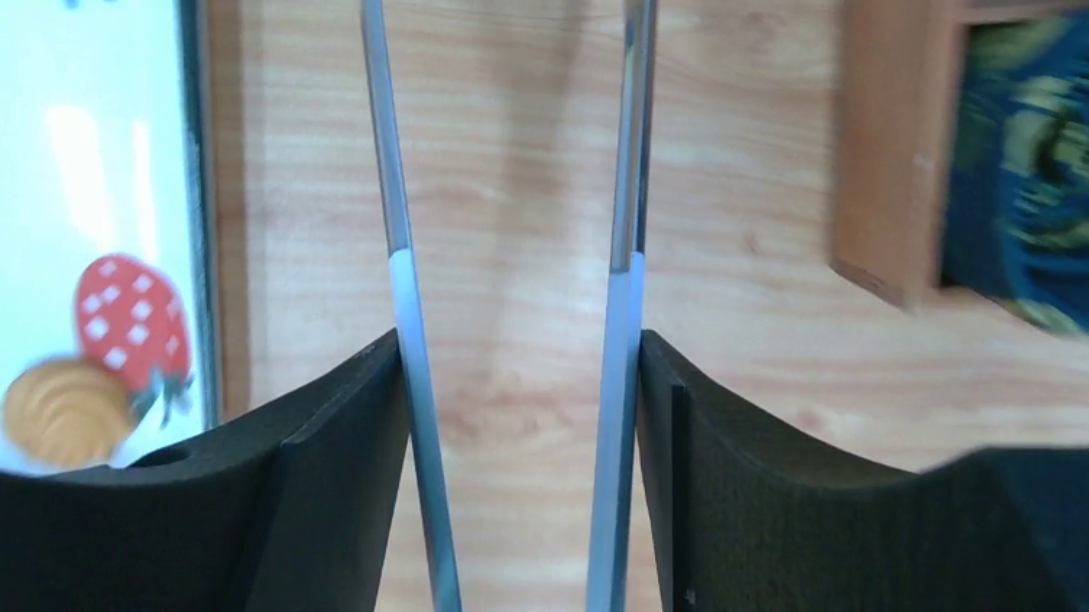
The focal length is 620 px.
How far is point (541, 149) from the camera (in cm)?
21.9
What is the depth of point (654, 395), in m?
0.12
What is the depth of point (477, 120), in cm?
21.4
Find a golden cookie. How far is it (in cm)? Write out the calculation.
Location: (65, 417)
Opposite edges: (26, 372), (109, 454)
Span in the image = √((109 - 26)² + (454 - 372)²) = 117 px
True span ≈ 4.0 cm
Depth = focal length · true span / span in the image = 620 · 4.0 / 117 = 21.2 cm
